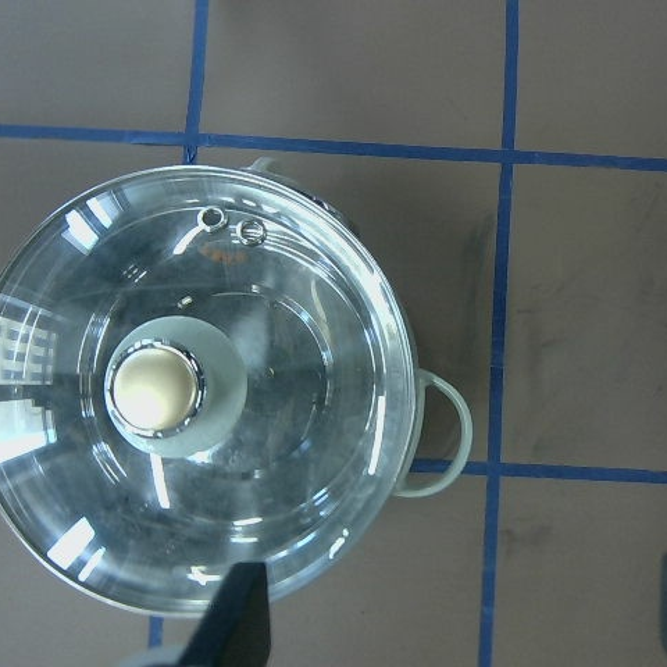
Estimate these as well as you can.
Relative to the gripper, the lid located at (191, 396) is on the left.
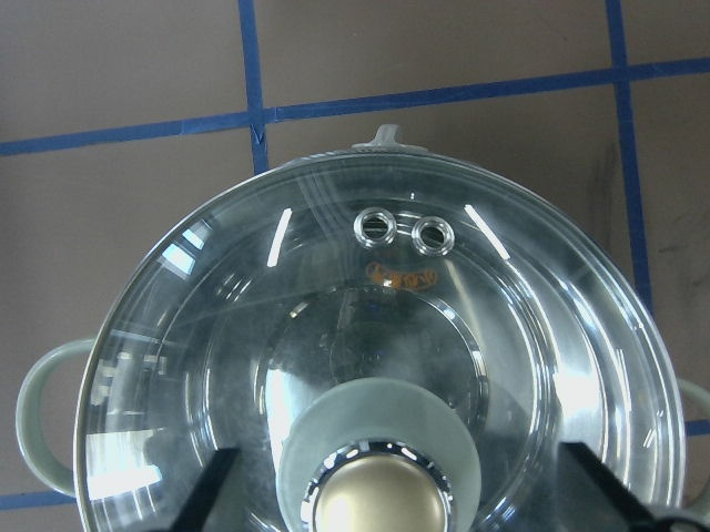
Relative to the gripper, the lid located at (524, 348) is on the right.
